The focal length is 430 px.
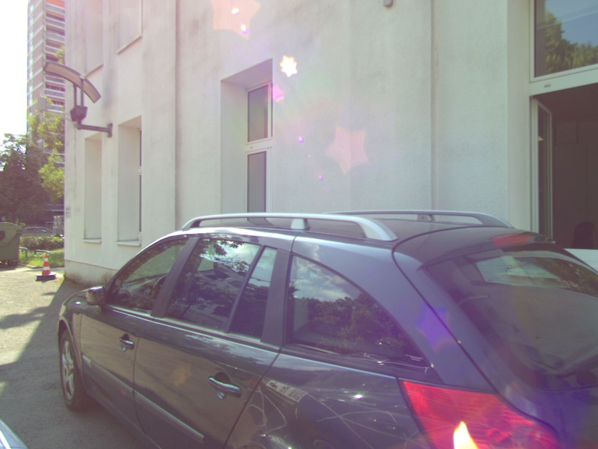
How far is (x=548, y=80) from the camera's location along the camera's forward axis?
111 inches

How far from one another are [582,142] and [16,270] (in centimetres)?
1840

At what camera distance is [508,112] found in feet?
9.88

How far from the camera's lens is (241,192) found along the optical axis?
226 inches

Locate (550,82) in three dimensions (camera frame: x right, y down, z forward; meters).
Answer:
(1.71, -0.94, 2.77)

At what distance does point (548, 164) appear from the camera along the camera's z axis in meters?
2.81

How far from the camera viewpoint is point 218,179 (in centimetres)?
600

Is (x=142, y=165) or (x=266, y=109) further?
(x=142, y=165)

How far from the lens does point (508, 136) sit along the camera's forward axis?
3005mm

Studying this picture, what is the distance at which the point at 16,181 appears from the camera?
194 feet

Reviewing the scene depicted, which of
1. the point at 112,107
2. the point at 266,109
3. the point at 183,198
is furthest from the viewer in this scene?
the point at 112,107

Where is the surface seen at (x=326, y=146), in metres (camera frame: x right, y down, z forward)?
(0.33, -0.90, 5.12)

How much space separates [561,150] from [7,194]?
63043 mm

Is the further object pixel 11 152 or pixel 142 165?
pixel 11 152

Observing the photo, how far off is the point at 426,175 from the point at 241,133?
2.92 meters

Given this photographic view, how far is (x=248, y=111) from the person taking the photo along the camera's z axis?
18.5ft

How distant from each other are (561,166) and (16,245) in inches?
611

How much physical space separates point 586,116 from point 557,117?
7.1 inches

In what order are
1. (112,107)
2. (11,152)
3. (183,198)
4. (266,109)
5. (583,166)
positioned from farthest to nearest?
(11,152), (112,107), (183,198), (266,109), (583,166)

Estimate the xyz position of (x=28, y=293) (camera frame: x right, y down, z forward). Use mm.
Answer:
(-5931, 1474, 10153)

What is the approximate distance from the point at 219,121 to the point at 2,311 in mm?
5409

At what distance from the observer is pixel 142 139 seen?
8.11 m

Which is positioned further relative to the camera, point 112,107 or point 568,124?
point 112,107
